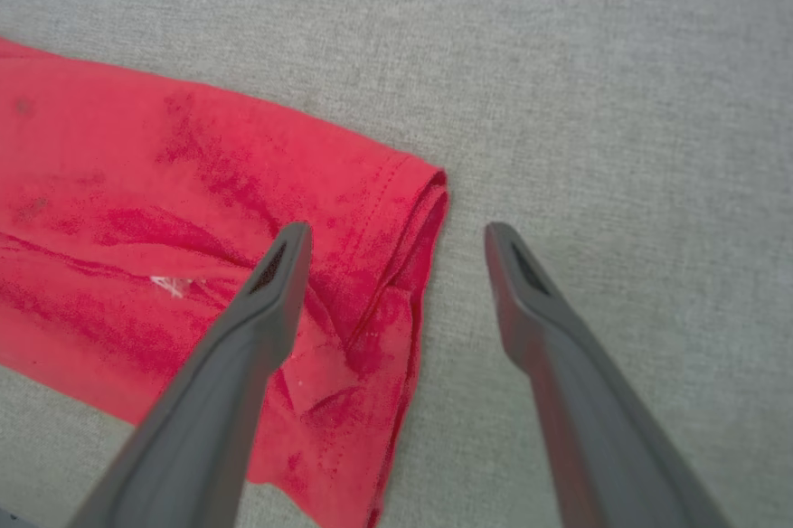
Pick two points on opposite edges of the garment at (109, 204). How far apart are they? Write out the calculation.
Actual size ≈ 13.3 cm
Endpoints: (57, 390), (147, 74)
Size in pixels = sqrt((147 - 57)^2 + (390 - 74)^2) = 329 px
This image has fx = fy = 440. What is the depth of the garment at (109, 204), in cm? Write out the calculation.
Depth = focal length * actual size / size in pixels = 440 * 13.3 / 329 = 17.8 cm
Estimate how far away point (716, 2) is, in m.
0.166
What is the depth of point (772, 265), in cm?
14.4
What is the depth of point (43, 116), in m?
0.177
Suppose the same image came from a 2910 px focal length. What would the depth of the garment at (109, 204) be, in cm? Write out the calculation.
Depth = focal length * actual size / size in pixels = 2910 * 13.3 / 329 = 117.6 cm
